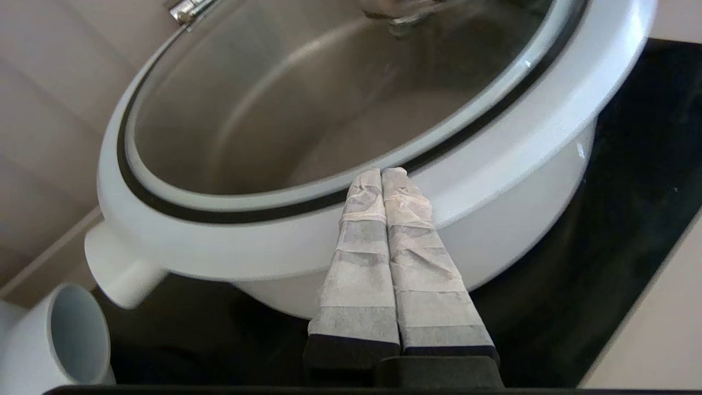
Operator: I want to know how far the point at x=680, y=204 is from the camera.
[a] 30.6cm [b] 19.6cm [c] 74.4cm [d] 47.7cm
Robot: b
Operator: which of the point at x=267, y=342 and the point at x=680, y=334 does the camera see from farther away
[a] the point at x=267, y=342 [b] the point at x=680, y=334
Robot: a
Operator: In this picture, how far from the camera is the point at x=147, y=42?
[a] 9.4cm [b] 37.1cm [c] 18.7cm
Robot: b
Operator: Which of the two, the point at x=681, y=113 or the point at x=574, y=290, is further from the camera?
[a] the point at x=574, y=290 [b] the point at x=681, y=113
Robot: b
Operator: How far off is the point at x=681, y=113 from the point at x=678, y=168?
[a] 9.3cm [b] 4.4cm
Robot: b
Operator: Please estimate how far the point at x=574, y=290 lies from the point at x=147, y=42.
[a] 43.7cm [b] 27.7cm
Robot: a
